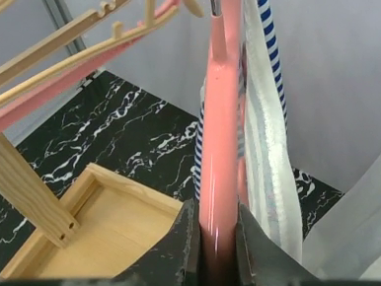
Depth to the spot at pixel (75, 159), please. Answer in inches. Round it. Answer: 30 in.
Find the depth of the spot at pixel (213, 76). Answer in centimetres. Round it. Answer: 14 cm.
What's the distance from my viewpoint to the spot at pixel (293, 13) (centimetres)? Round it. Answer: 45 cm.
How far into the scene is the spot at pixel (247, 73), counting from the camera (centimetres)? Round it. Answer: 19 cm.
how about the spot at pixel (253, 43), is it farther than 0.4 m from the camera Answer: No.
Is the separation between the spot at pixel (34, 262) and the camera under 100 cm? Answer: Yes.
